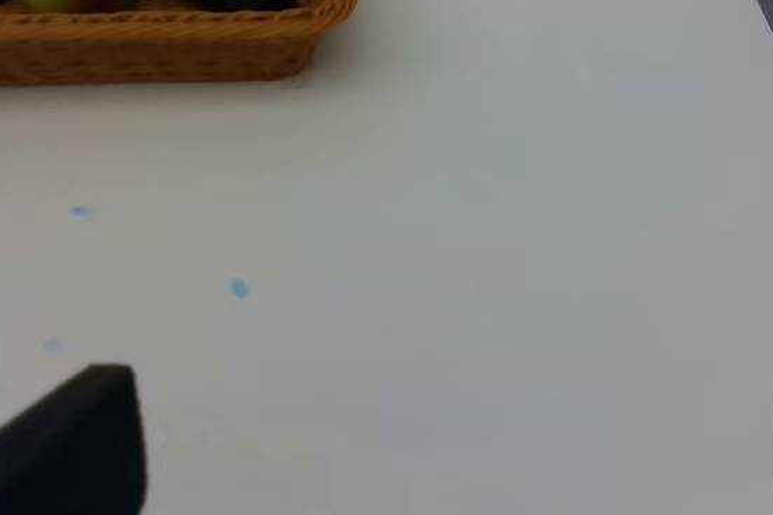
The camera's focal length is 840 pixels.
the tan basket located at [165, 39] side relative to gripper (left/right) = left
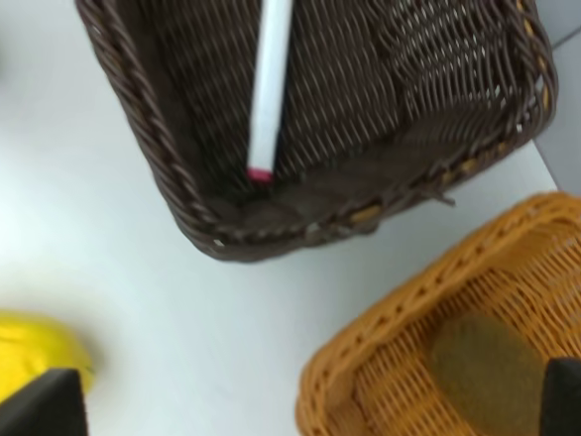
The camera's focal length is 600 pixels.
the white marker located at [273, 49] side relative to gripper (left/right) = left
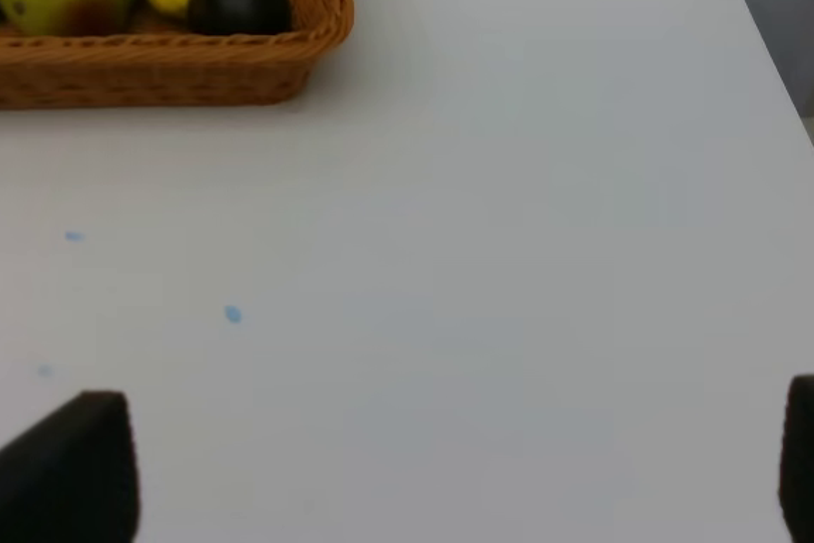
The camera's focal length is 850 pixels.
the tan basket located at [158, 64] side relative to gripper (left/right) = left
